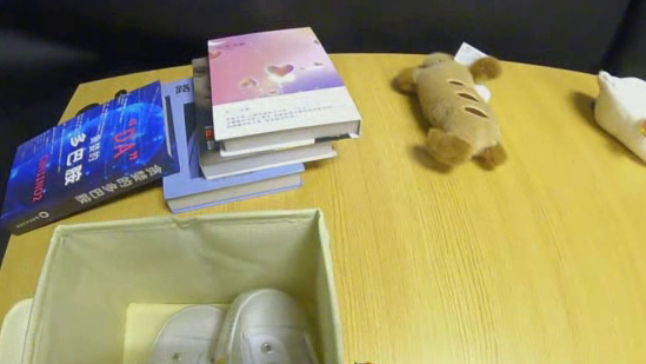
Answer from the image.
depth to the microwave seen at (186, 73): microwave not found
